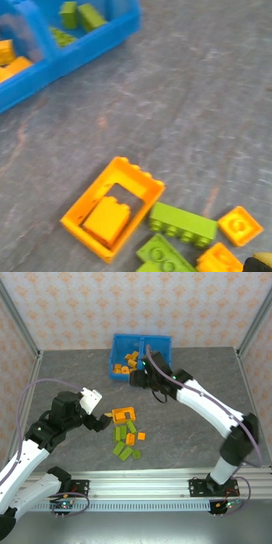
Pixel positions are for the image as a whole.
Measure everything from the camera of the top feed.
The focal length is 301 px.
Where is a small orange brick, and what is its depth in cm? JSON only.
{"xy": [107, 221], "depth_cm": 30.7}
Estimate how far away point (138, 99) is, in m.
0.426
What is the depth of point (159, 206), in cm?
31.1
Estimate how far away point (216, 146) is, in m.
0.375
